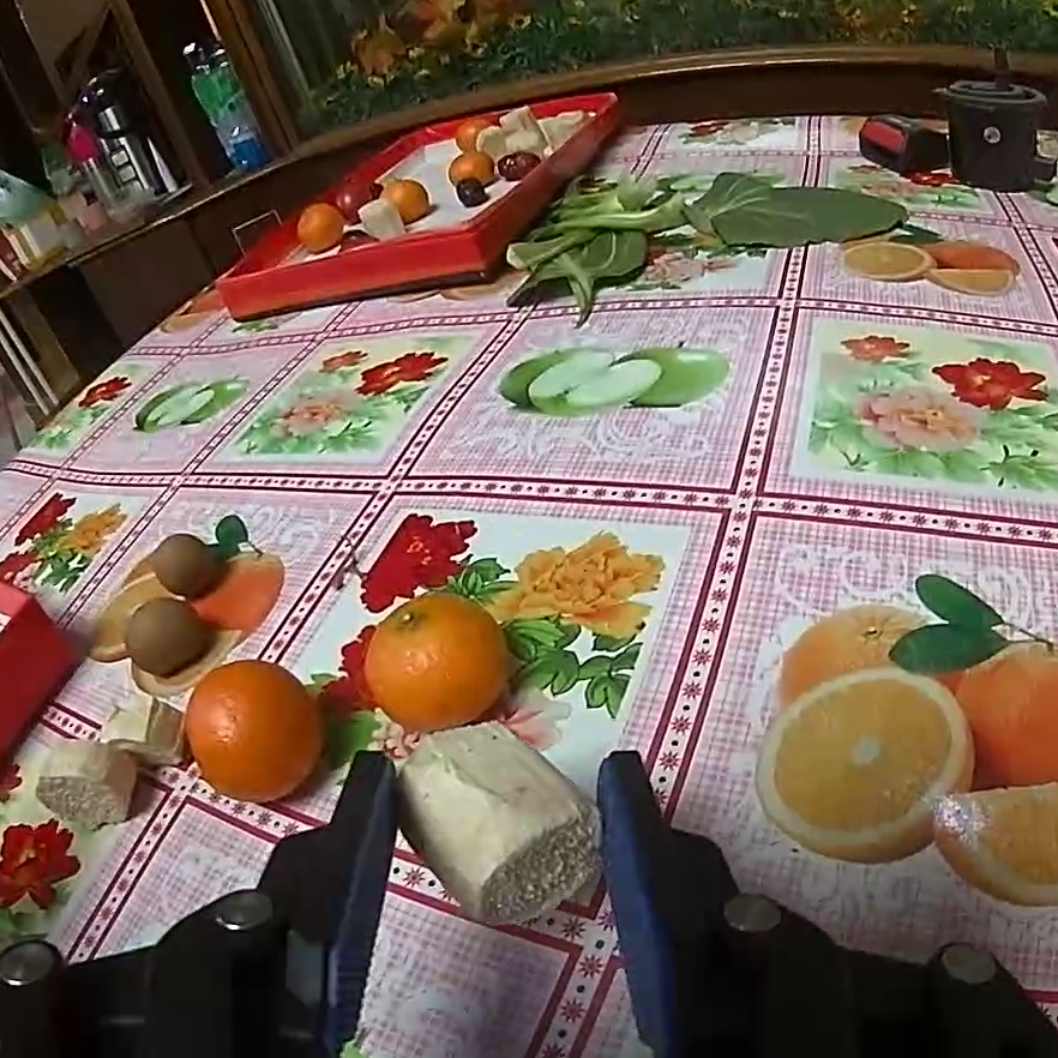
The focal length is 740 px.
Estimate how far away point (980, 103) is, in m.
0.28
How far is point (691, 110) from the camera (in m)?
0.97
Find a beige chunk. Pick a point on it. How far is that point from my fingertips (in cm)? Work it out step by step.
Where the fingertips would meet: pixel (497, 793), depth ≈ 12.9 cm
Beige chunk: pixel (500, 817), depth ≈ 10.7 cm
Ahead = object depth − fingertip depth = 10.7 − 12.9 = -2.2 cm
Right of the fingertips ≈ 0.0 cm
Down from the fingertips ≈ -0.3 cm
Distance = √(ahead² + right² + down²) = √((-2.2)² + 0.0² + (-0.3)²) = 2.2 cm
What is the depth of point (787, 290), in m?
0.27
